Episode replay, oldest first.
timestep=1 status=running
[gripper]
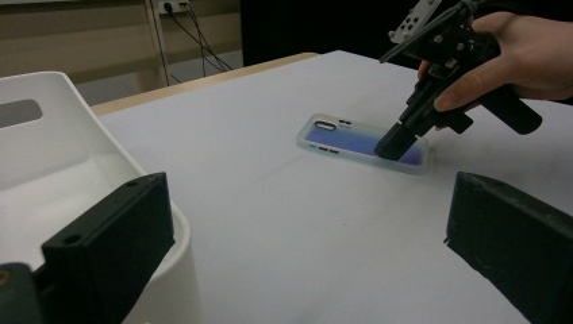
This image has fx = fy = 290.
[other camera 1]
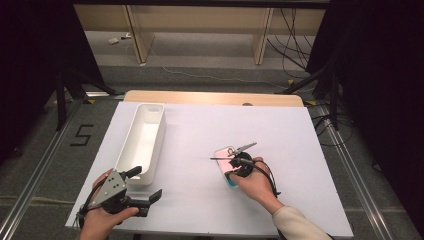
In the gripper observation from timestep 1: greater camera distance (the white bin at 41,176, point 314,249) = white bin at 41,176
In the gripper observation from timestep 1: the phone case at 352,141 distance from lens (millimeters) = 366
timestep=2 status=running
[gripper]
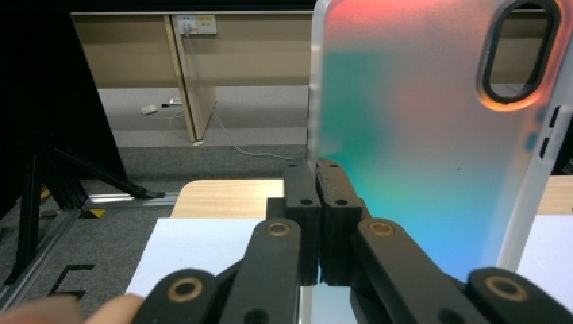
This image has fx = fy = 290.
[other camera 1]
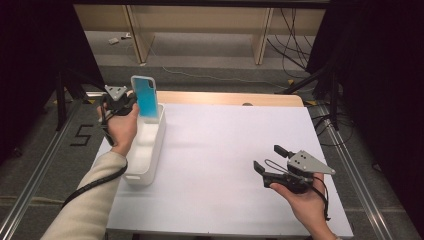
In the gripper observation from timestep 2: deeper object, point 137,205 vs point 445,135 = point 137,205
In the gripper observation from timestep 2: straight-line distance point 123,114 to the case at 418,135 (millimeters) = 2144
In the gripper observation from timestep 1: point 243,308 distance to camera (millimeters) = 185
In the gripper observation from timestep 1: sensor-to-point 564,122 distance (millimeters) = 427
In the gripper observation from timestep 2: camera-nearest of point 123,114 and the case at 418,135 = case at 418,135
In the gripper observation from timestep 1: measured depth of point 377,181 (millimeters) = 304
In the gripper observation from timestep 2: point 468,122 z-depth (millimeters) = 119
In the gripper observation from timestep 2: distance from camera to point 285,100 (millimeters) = 2166
